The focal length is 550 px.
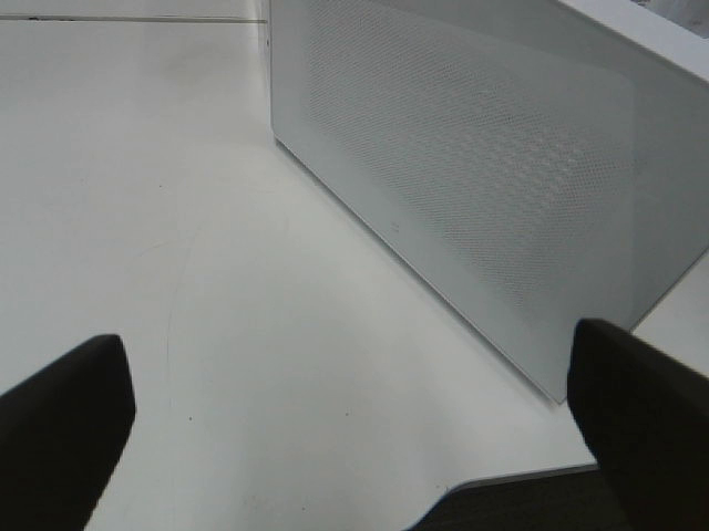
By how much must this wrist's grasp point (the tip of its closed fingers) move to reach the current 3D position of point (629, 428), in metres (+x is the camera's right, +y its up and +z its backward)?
(0.050, -0.002, 0.020)

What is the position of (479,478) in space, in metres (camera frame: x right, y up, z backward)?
(0.081, -0.152, -0.353)

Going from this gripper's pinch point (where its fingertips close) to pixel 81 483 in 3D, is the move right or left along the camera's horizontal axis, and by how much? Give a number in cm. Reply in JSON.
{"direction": "left", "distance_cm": 4.9}

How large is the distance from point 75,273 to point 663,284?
39.5cm

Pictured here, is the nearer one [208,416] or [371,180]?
[208,416]

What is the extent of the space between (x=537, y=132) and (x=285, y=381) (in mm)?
232

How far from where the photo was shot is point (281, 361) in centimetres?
39.2

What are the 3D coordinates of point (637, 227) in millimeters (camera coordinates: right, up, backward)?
(136, 7, -262)

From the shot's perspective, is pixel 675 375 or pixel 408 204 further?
pixel 408 204

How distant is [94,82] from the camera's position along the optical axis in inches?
22.60

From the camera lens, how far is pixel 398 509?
33.8 cm

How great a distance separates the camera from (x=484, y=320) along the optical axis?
403mm

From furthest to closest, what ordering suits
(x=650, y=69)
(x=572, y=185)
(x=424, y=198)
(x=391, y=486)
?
(x=424, y=198) → (x=391, y=486) → (x=572, y=185) → (x=650, y=69)

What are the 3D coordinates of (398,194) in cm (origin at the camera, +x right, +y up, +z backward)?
(3.4, 3.5, -41.0)

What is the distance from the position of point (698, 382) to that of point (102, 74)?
62.1 cm

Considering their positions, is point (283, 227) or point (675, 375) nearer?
point (675, 375)

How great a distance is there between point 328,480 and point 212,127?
1.162 ft

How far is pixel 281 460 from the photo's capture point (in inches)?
13.75

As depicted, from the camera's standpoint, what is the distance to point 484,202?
339 millimetres

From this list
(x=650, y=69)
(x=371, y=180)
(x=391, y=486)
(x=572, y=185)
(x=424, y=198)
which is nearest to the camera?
(x=650, y=69)

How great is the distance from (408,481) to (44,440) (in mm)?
297

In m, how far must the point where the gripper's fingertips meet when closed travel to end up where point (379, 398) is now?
0.27

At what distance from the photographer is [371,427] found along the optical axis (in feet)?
1.21

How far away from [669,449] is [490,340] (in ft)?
1.07

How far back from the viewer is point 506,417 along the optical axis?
38.1 centimetres

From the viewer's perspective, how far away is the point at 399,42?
335mm

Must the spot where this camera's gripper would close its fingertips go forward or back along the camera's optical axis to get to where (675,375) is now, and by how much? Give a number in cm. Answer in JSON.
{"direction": "back", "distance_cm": 2.8}
